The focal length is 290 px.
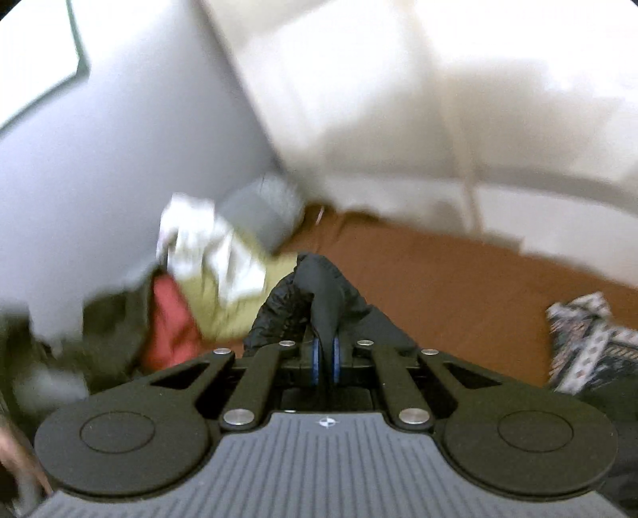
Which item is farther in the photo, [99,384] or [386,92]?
[386,92]

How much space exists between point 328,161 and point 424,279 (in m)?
0.349

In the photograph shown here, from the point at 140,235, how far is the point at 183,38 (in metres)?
0.481

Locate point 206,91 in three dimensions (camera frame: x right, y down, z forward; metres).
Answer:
(-0.281, -0.408, 0.578)

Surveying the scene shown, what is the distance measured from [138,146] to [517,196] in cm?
72.4

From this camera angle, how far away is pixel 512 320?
319 mm

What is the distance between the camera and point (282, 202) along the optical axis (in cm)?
65.6

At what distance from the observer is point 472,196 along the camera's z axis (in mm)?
431

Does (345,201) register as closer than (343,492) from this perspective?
No

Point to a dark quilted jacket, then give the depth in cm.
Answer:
(319, 295), 12.5 cm

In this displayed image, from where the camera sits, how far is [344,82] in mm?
451

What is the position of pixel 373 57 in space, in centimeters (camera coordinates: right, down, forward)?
(7.7, -32.1, 38.0)

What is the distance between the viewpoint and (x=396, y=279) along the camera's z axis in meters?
0.463

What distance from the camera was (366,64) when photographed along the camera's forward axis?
1.299ft

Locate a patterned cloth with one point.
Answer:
[590,343]

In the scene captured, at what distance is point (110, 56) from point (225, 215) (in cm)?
47.4

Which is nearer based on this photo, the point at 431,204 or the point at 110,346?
the point at 110,346

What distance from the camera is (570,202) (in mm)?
299

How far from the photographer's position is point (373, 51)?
37.1cm
